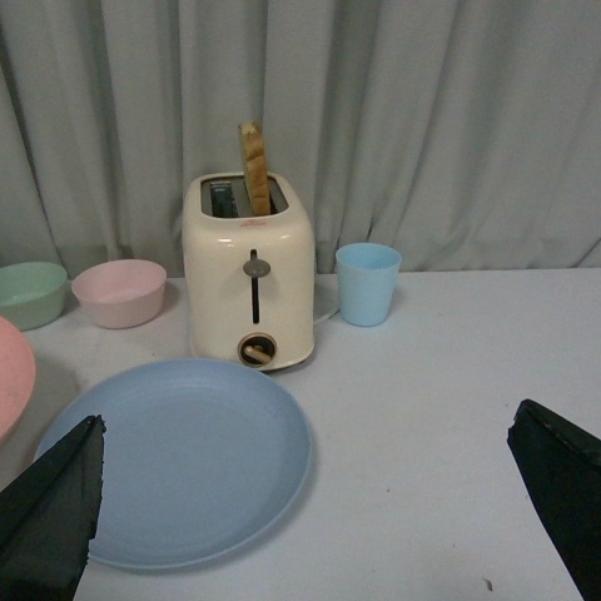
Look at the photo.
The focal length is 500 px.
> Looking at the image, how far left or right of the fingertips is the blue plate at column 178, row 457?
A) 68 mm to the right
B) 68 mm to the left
B)
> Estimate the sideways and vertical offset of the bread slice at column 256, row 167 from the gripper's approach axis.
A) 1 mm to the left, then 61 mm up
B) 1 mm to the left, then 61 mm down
B)
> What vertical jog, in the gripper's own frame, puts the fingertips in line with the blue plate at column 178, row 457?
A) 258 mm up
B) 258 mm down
B)
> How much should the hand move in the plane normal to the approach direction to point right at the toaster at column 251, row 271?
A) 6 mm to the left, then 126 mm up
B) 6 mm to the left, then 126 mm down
B)
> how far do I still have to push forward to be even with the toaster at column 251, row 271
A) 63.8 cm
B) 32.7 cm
B)
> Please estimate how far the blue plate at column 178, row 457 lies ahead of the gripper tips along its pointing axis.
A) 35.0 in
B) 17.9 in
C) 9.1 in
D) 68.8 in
C)
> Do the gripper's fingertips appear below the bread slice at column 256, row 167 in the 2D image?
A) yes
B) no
A)
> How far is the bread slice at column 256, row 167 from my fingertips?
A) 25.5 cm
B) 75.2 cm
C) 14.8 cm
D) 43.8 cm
D)
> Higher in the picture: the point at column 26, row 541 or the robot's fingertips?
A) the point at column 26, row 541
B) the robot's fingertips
B)
